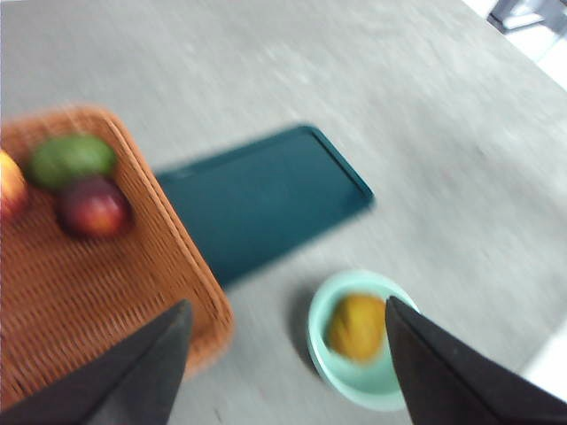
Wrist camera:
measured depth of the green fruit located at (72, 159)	15 in
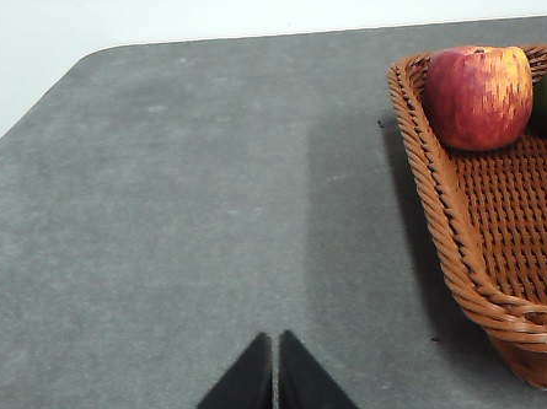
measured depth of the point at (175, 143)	19 in
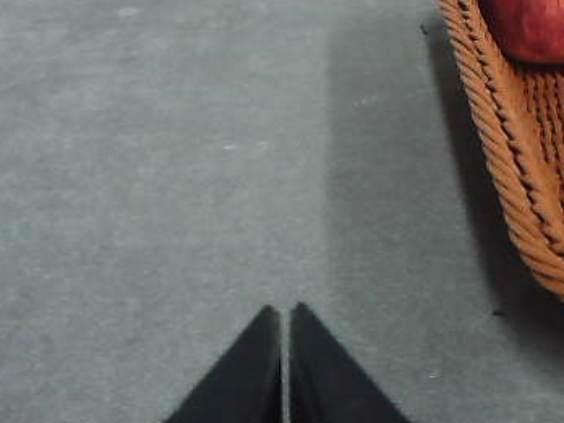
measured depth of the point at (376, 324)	11 in
